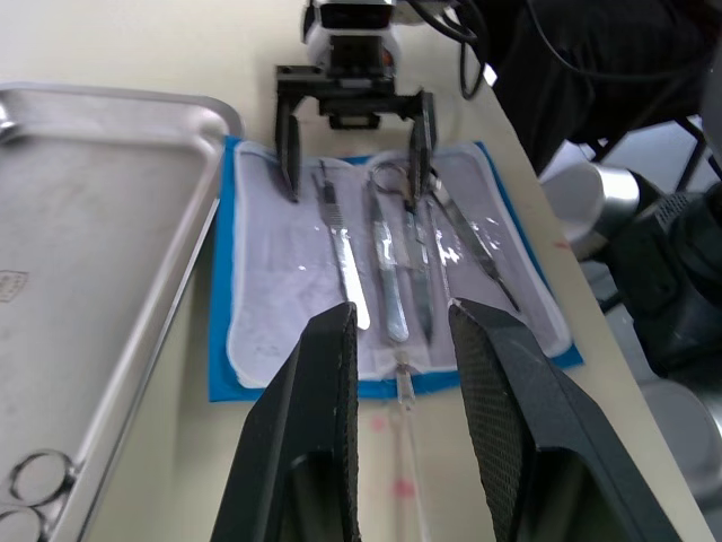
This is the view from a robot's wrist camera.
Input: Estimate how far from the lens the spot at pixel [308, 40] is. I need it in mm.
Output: 297
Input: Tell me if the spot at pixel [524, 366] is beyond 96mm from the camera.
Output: No
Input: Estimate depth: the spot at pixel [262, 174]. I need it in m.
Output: 0.262
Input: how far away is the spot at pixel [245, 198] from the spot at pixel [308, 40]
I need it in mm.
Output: 128
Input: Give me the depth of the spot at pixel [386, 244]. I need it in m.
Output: 0.259
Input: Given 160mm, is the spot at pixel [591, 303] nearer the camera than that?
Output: No
